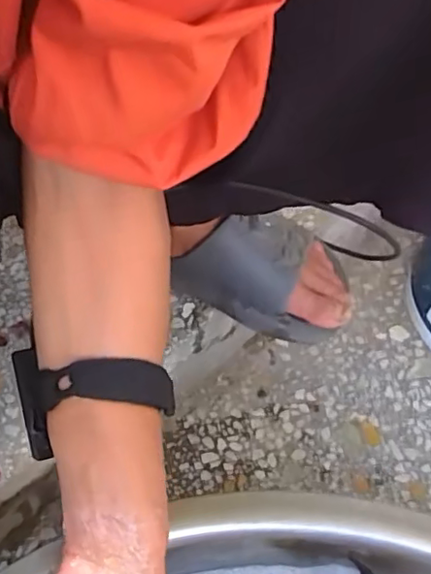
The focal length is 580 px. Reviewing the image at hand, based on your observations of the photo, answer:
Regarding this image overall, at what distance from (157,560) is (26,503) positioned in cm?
23.8

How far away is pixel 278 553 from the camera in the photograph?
1.424 feet

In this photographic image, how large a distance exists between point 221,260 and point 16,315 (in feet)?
0.65

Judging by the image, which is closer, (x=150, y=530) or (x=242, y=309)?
(x=150, y=530)

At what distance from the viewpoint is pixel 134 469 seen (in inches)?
11.62

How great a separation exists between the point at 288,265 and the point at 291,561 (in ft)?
0.79

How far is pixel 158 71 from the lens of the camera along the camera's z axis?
228 mm

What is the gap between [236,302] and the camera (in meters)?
0.52

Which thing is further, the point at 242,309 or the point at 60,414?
the point at 242,309

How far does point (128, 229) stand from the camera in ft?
0.98

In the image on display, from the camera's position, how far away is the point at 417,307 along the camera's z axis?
67.3cm

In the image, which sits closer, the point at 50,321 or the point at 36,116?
the point at 36,116

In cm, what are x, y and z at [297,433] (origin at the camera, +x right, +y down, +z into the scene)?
(8.4, 15.3, 59.8)

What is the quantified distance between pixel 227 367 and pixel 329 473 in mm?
153

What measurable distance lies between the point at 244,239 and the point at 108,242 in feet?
0.72

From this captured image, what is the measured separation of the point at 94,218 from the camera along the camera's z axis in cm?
29.6

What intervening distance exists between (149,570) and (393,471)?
0.36 meters

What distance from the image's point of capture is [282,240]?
0.52 metres

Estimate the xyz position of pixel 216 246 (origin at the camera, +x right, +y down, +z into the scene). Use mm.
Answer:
(0, -32, 512)

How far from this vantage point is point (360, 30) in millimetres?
307

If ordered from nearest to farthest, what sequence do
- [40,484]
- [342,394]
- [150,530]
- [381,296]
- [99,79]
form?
[99,79], [150,530], [40,484], [342,394], [381,296]

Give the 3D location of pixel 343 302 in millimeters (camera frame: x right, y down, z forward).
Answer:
(110, 16, 534)

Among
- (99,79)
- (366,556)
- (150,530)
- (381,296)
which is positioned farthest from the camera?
(381,296)
